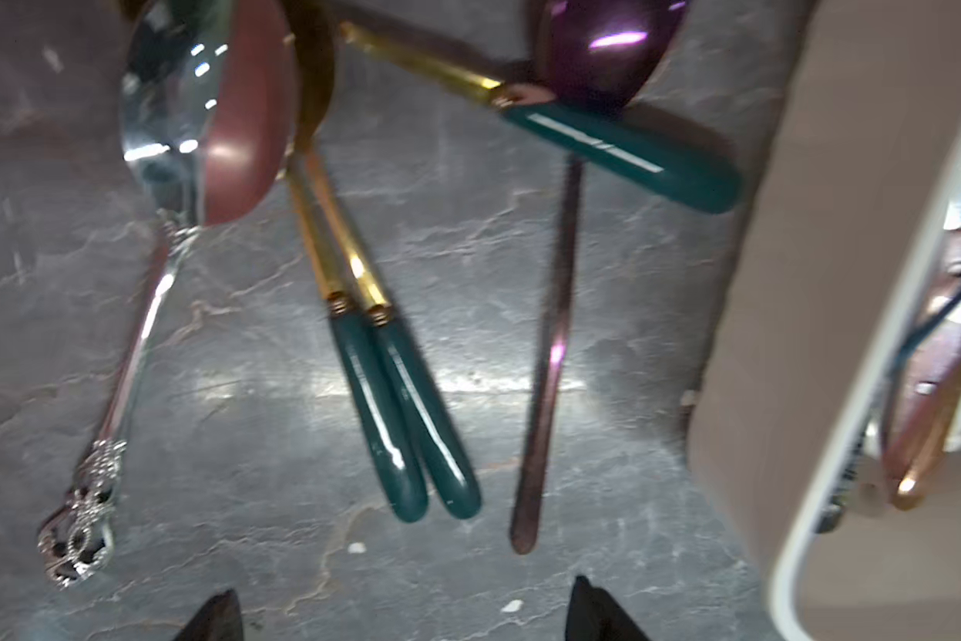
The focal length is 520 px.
Q: If you covered the right half of this photo with your hand, would most of the silver spoon located at [170, 129] still be visible?
A: Yes.
Q: Camera's-eye view: which sideways move, right or left, would risk hitting the purple spoon located at [619, 0]?
A: Right.
Q: If the camera were rotated 180 degrees about its viewing axis, would the purple spoon located at [619, 0] appear to the left of the gripper?
A: Yes.
